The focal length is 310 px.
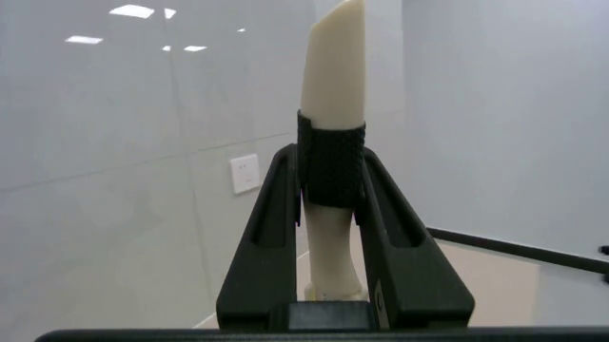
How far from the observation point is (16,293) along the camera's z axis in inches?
17.81

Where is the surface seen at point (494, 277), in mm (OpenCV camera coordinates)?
(512, 274, 821)

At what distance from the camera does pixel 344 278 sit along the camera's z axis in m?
0.111

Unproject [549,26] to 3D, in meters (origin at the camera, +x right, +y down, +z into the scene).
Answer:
(1.233, -0.747, 1.532)

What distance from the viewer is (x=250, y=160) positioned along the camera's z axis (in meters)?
0.788

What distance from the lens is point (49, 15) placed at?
44.9 centimetres

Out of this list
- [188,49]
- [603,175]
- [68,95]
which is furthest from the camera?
[603,175]

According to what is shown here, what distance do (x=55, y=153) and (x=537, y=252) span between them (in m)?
2.267

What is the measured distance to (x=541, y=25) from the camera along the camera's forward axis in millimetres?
1544

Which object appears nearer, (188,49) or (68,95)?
(68,95)

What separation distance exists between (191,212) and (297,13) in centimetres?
60.1

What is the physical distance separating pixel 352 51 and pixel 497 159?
203.5 centimetres

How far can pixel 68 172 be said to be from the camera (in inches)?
19.20

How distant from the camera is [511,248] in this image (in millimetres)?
1866

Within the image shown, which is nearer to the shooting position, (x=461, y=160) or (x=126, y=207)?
(x=126, y=207)

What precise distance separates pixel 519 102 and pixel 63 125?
1.978 m

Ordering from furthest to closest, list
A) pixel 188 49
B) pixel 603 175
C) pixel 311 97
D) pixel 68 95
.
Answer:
pixel 603 175 → pixel 188 49 → pixel 68 95 → pixel 311 97

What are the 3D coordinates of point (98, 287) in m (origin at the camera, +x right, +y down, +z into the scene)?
(-0.354, 0.194, 0.534)

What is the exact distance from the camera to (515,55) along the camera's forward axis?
162.3cm

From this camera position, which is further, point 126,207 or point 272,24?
point 272,24

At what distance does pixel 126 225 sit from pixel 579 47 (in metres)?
2.053

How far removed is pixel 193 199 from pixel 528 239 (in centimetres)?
198.3

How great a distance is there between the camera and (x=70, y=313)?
1.659 ft
